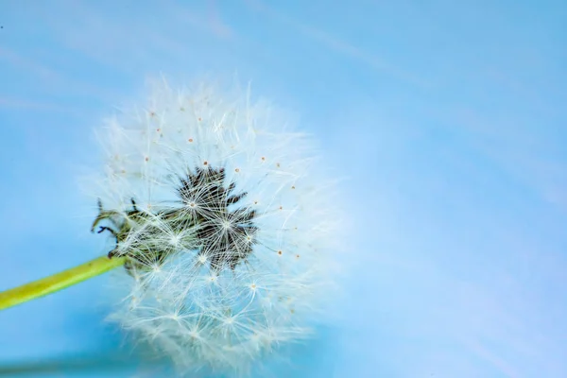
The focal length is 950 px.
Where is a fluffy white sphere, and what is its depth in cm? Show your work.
Pixel: (215, 225)
Opposite edges: (167, 86), (255, 358)
Span in the image = sqrt((255 - 167)^2 + (358 - 86)^2) = 286 px
True span: about 4.3 cm
Depth = focal length * true span / span in the image = 950 * 4.3 / 286 = 14.3 cm
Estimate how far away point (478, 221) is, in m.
0.171
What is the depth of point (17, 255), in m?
0.161
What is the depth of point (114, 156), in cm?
14.5
